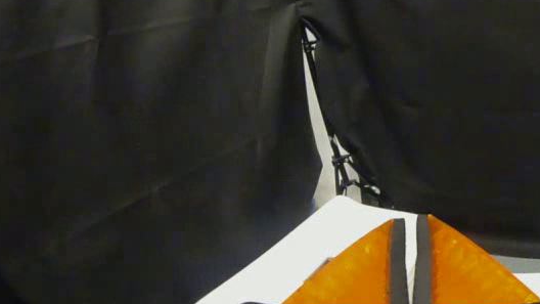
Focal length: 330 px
Question: Guess how far the spot at (476, 184) is from the lens.
(A) 167.6cm (B) 104.0cm
Answer: B

Question: quick q: the spot at (359, 20) under 42cm from the cam?
(A) No (B) Yes
Answer: A

Question: I'd like to know the distance between the spot at (359, 20) and the spot at (261, 205).
(A) 50.1cm (B) 79.5cm
Answer: B

